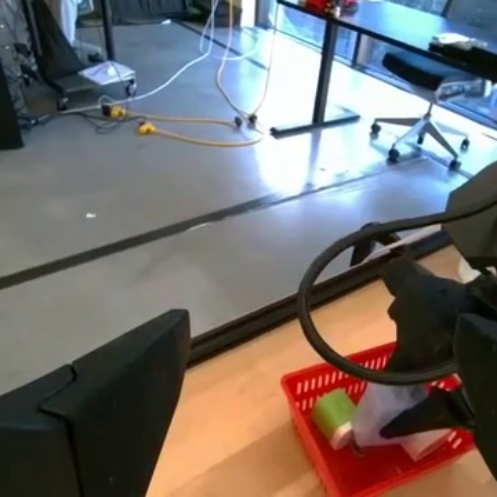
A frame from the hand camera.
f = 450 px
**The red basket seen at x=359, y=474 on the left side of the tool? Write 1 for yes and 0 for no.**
0

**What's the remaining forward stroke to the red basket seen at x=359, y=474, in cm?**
19.6cm

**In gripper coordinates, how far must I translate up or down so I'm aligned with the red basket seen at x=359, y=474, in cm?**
25.1cm down

